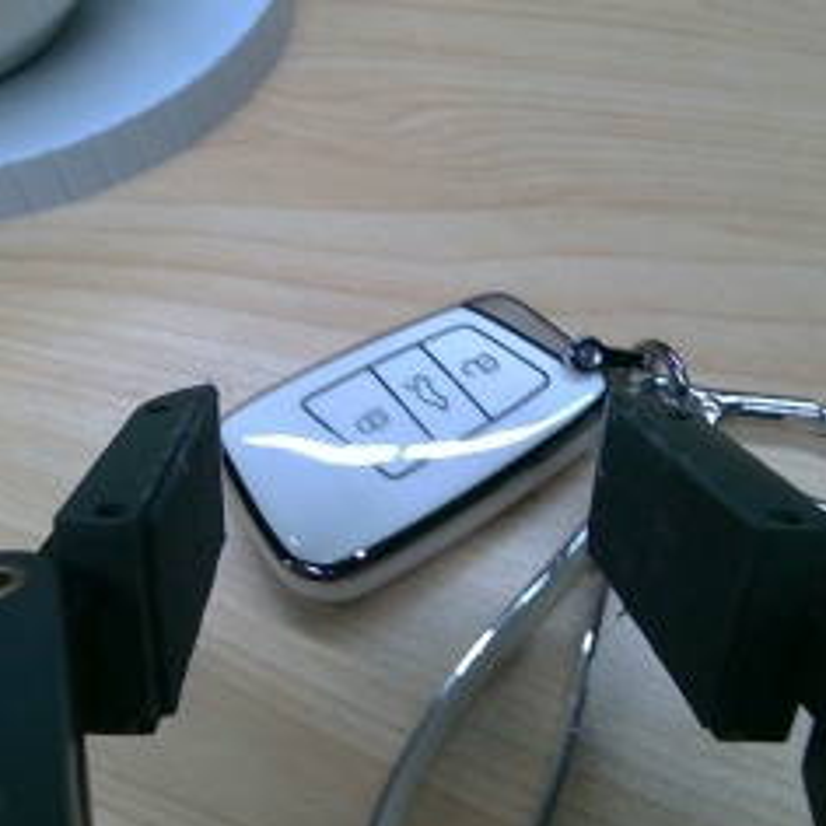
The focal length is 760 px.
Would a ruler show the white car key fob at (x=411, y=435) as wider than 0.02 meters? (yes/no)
Yes

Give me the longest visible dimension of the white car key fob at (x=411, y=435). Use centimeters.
6.0 centimeters

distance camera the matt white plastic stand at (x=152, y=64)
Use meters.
0.196 meters

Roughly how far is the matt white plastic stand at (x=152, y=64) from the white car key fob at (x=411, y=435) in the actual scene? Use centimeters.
13.1 centimeters

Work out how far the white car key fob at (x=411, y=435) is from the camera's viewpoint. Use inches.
5.1 inches

